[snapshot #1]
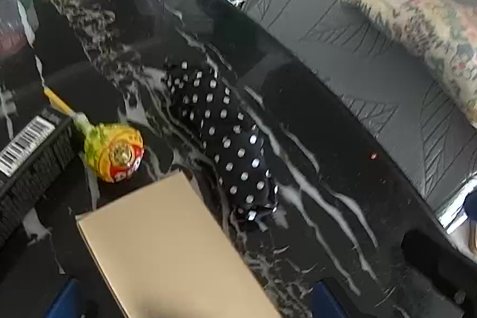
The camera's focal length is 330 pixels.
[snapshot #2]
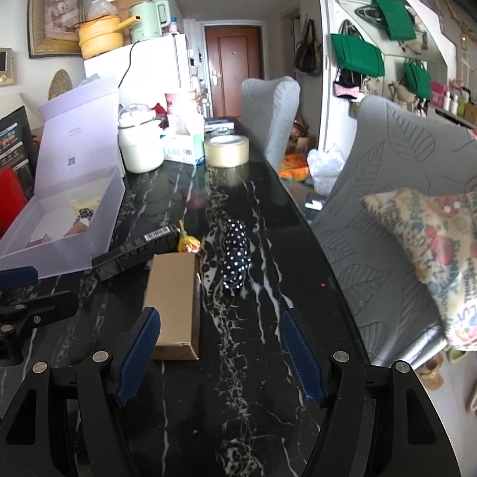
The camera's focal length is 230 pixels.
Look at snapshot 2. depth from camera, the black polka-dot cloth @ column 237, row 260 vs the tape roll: closer
